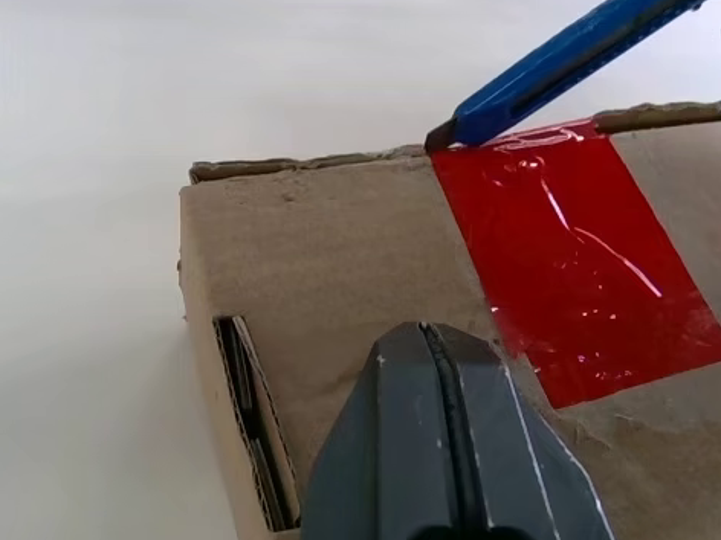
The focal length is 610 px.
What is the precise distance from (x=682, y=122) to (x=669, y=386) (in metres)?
0.076

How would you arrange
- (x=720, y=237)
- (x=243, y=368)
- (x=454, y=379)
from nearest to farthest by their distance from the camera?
1. (x=454, y=379)
2. (x=243, y=368)
3. (x=720, y=237)

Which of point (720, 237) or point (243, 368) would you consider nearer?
point (243, 368)

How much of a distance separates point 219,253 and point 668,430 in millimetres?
88

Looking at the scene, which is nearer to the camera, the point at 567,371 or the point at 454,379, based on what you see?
the point at 454,379

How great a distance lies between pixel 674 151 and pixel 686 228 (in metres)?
0.022

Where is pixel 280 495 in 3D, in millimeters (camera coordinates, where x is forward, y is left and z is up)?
(88, 12, -33)

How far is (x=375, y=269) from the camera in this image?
0.114 meters

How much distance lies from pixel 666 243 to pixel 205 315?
9.9 cm

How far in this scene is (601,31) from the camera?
0.127 meters

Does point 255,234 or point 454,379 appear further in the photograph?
point 255,234

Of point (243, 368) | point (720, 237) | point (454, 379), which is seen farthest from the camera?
point (720, 237)

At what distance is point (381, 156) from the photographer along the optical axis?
131 millimetres

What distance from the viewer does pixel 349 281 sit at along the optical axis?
0.112 meters

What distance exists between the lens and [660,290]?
0.406 ft

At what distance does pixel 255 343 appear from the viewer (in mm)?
101

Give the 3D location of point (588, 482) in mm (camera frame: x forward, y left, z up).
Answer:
(61, -24, -22)

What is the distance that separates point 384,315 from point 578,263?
0.144 feet

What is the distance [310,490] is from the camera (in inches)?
2.40

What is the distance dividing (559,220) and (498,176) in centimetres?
1.6

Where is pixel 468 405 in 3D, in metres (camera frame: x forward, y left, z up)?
(0.067, -0.012, -0.015)

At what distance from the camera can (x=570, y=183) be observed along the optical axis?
133 mm

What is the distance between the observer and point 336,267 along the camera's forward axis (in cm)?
11.3
